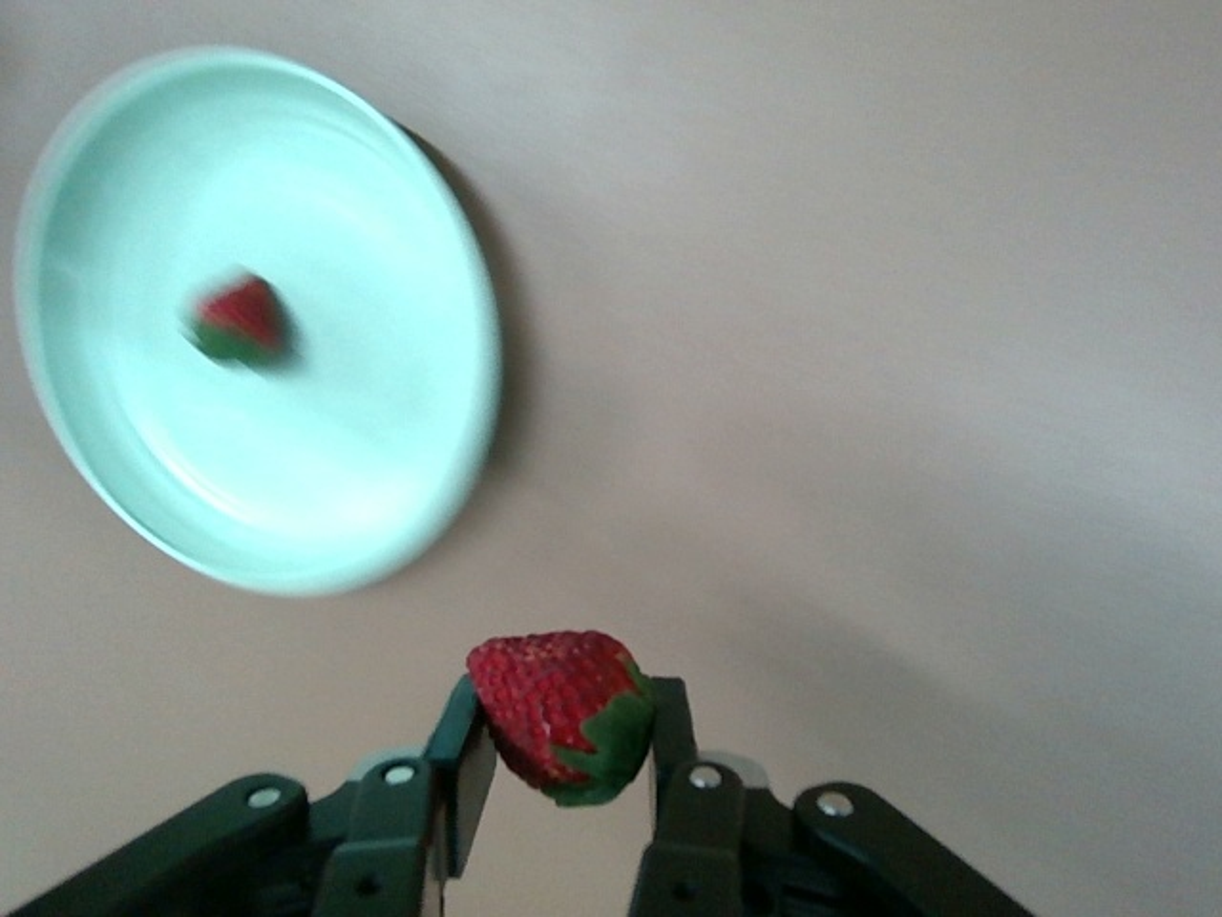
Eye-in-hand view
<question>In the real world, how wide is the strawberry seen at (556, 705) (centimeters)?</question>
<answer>3.0</answer>
